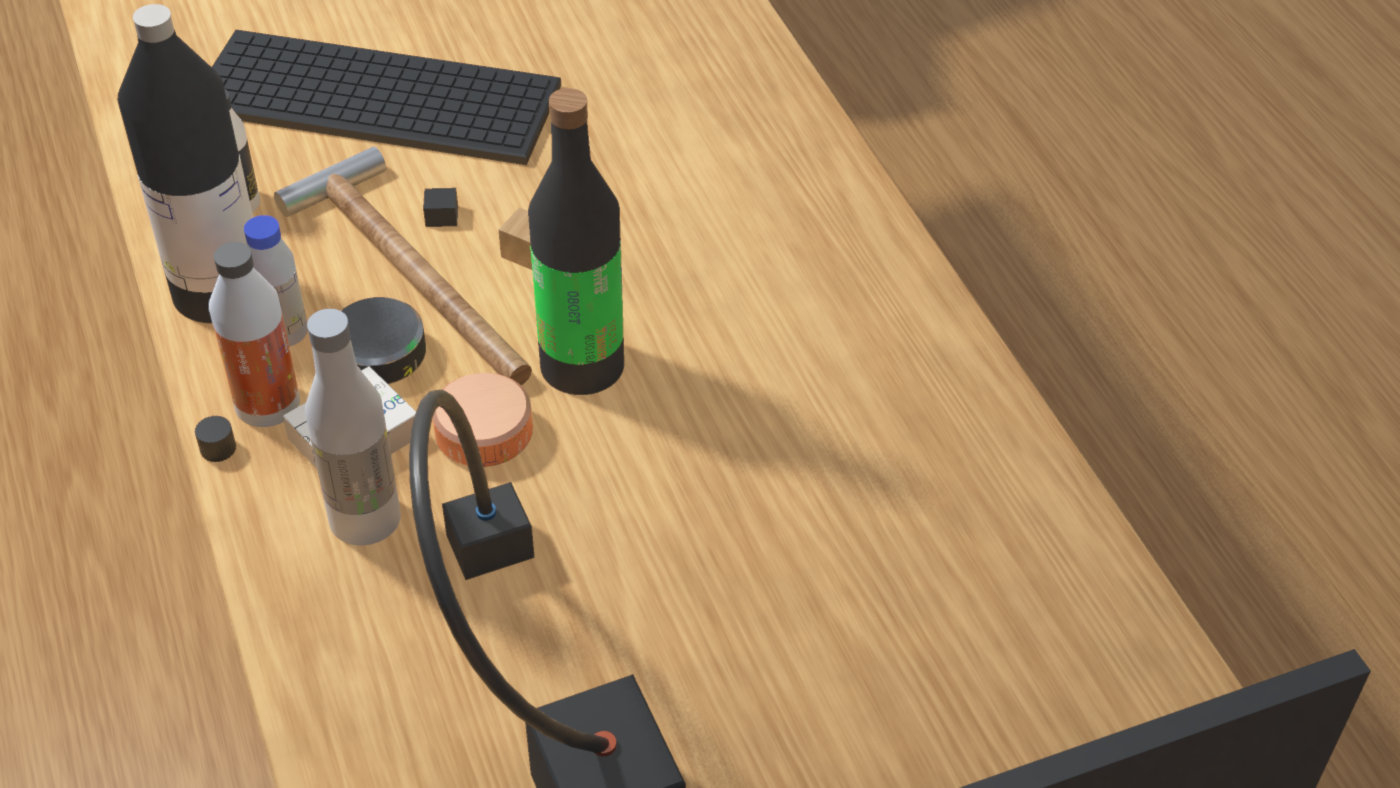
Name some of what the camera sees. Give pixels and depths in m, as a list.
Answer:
- keyboard (385,96): 1.942 m
- bottle (349,438): 1.476 m

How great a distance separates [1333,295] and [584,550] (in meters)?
1.667

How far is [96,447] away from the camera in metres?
2.622

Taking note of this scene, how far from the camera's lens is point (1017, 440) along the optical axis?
1657 millimetres

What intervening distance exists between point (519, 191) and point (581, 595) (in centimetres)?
49.6

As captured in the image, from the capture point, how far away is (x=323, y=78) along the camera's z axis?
1.965 m

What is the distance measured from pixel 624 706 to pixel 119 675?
3.981 feet

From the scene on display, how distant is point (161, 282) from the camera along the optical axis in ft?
5.841

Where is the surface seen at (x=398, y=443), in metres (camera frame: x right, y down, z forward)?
(-0.259, 0.043, 1.637)

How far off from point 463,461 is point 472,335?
5.45 inches

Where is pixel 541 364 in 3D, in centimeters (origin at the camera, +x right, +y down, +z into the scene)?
(-14.1, -2.6, 169.4)

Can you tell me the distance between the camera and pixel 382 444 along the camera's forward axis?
150.8 centimetres

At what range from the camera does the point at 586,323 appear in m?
1.623

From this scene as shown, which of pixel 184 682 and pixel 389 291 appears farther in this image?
pixel 184 682

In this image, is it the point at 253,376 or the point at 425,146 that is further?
the point at 425,146

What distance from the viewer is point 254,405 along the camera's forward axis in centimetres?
163.9

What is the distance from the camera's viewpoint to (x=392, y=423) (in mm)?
1623

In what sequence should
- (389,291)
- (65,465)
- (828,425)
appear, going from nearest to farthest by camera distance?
(828,425) < (389,291) < (65,465)
